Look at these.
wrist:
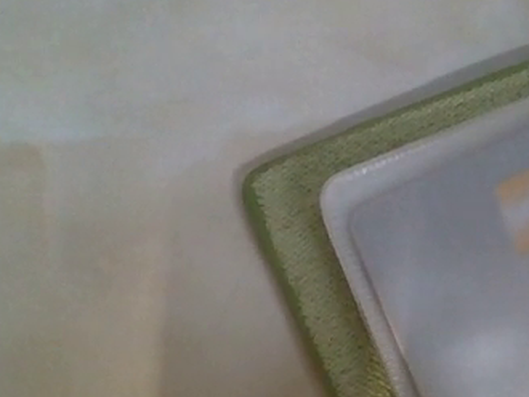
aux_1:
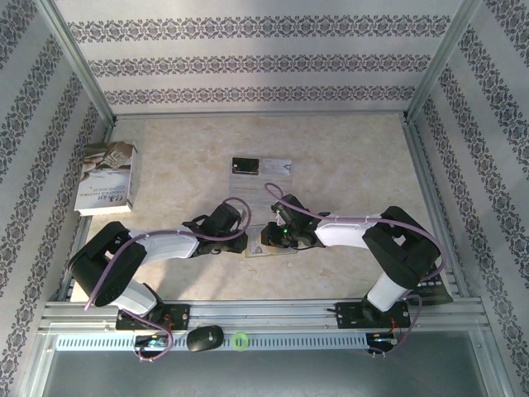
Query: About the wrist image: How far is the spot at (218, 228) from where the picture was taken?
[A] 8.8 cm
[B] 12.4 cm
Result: A
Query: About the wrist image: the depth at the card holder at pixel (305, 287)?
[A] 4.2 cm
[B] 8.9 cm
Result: B
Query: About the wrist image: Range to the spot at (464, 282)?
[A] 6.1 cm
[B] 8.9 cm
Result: B
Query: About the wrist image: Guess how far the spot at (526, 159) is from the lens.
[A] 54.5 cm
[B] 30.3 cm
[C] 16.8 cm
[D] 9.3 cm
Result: D
